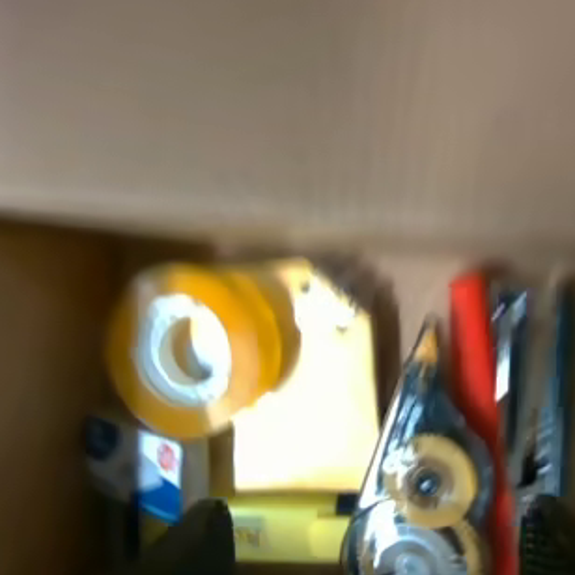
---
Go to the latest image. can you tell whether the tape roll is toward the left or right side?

Left

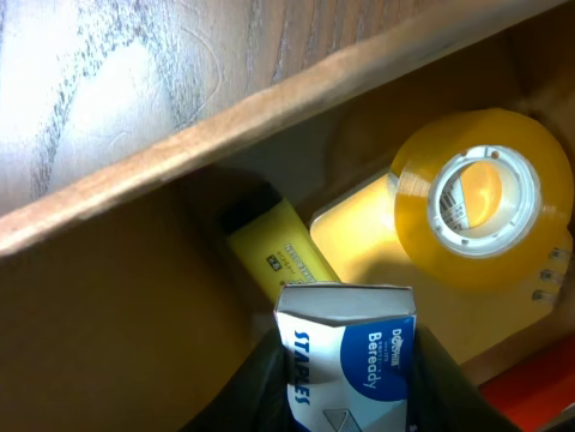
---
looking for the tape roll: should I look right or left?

Right

